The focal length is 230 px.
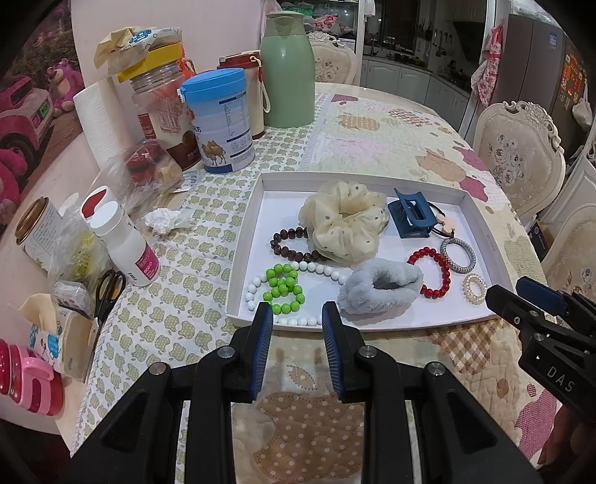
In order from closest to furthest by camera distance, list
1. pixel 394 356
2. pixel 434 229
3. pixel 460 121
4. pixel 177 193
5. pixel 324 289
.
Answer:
pixel 394 356, pixel 324 289, pixel 434 229, pixel 177 193, pixel 460 121

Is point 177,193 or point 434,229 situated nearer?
point 434,229

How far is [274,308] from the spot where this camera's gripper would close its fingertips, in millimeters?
95

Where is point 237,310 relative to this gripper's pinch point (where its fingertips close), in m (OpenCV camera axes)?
(-0.061, 0.027, 0.092)

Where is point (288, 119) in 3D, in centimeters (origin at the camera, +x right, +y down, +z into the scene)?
(-2.3, -29.2, 45.5)

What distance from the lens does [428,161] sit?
1.310 ft

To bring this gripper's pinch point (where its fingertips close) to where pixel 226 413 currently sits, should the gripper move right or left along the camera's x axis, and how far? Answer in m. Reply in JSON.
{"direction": "left", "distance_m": 0.021}

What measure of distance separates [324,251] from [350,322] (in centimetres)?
7.8

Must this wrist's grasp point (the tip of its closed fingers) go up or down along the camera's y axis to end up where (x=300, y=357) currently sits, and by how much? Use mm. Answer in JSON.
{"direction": "down", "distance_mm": 67}

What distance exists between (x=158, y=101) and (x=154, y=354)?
37.8 centimetres

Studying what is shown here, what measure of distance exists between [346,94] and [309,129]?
1.192 ft

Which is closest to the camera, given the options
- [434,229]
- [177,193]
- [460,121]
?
[434,229]

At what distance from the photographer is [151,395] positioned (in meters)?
0.051

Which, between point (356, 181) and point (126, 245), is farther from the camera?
point (356, 181)

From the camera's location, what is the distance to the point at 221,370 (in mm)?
68

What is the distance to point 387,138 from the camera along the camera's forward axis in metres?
0.447

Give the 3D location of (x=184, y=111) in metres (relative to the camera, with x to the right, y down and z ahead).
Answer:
(-0.200, -0.243, 0.313)

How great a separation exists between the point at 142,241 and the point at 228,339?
5.83 inches

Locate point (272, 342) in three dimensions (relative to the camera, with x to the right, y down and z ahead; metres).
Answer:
(-0.025, 0.089, 0.209)

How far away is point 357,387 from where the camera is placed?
63mm

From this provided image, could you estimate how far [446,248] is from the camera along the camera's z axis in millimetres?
266

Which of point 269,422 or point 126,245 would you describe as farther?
point 126,245

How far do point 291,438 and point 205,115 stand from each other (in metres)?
0.411

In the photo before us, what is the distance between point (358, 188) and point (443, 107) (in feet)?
9.374

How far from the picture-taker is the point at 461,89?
147.3cm

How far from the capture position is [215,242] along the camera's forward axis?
280 mm

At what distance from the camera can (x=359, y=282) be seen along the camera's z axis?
183mm
